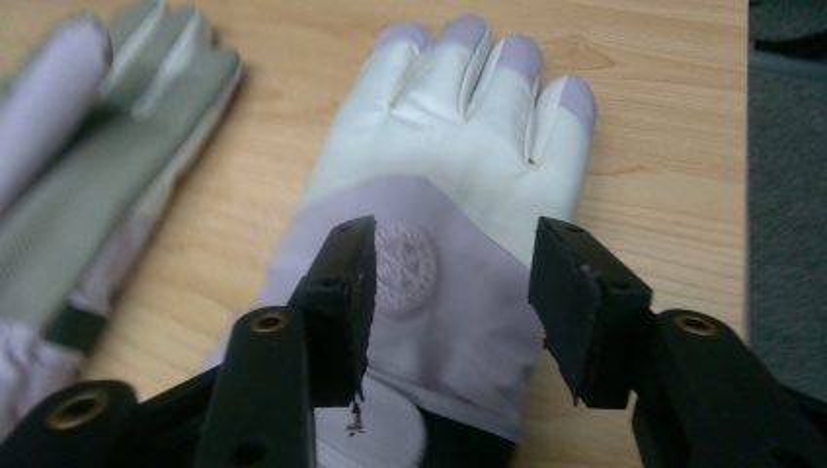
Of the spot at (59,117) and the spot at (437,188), the spot at (437,188) is lower.
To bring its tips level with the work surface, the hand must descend 6.0 centimetres.
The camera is 16.4 centimetres above the work surface.
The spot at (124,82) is 2.4 centimetres above the work surface.
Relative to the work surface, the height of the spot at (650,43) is 0.0 centimetres.
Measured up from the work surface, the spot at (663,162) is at 0.0 centimetres.
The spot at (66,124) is 4.4 centimetres above the work surface.
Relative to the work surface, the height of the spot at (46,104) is 5.2 centimetres.
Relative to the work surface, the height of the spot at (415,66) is 2.4 centimetres.
